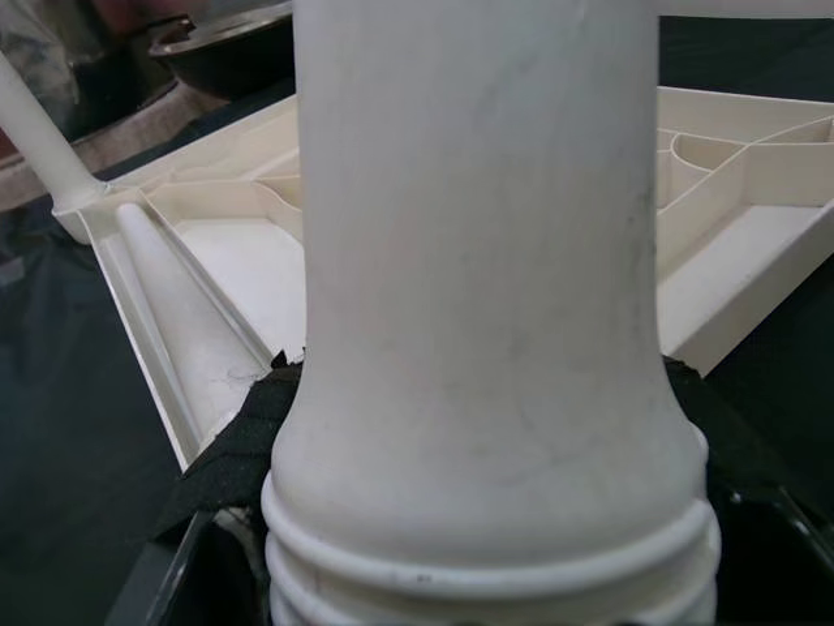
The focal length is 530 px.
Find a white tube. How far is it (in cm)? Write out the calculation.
Pixel: (28, 124)
Edge pixels: (18, 149), (52, 123)
Apparent size = √((52 − 18)² + (149 − 123)²) = 43 px
True size ≈ 3.5 cm
Depth = focal length × true size / apparent size = 530 × 3.5 / 43 = 43.1 cm
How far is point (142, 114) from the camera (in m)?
0.884
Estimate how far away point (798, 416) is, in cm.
18.1
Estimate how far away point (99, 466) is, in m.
0.253
